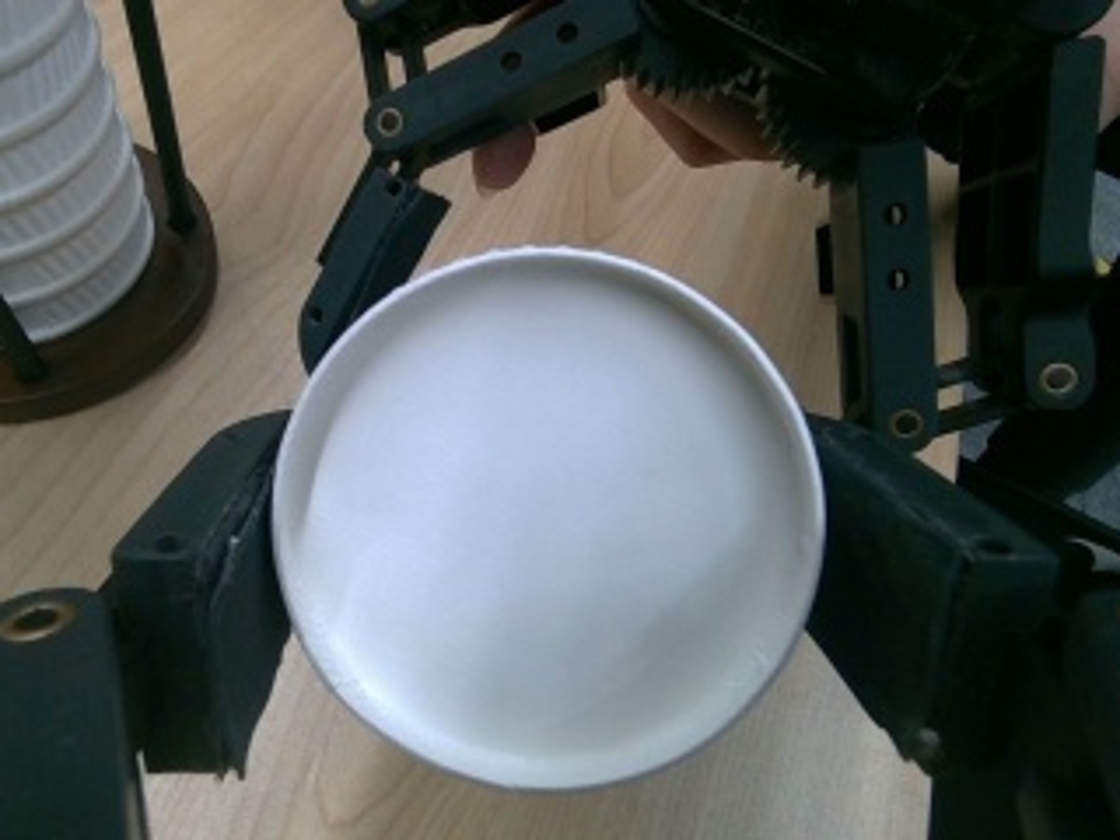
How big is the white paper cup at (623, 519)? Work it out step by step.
Physical size ≈ 5.6 cm
Edges: (274, 519), (820, 519)
Apparent size = 820 − 274 = 546 px
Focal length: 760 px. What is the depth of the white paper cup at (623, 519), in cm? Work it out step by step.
Depth = focal length × physical size / apparent size = 760 × 5.6 / 546 = 7.8 cm
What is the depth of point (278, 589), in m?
0.086
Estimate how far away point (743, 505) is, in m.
0.078
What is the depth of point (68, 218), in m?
0.180
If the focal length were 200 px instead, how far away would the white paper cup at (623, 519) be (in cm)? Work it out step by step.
Depth = focal length × physical size / apparent size = 200 × 5.6 / 546 = 2.1 cm
